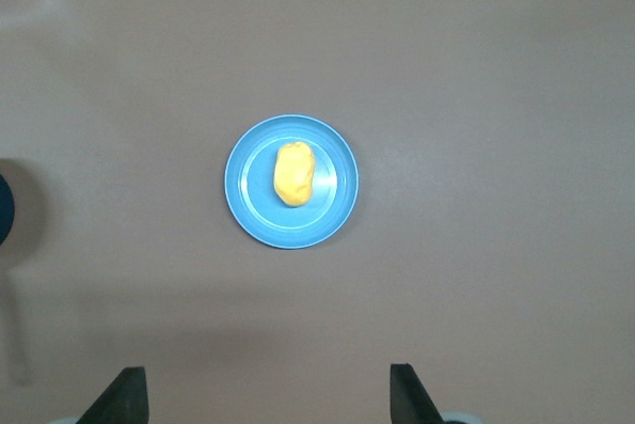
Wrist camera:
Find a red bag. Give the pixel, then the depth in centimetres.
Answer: I can't find the red bag in this picture.
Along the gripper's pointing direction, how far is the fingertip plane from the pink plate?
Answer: This image doesn't seem to have a pink plate in it.
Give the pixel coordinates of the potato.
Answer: (294, 174)
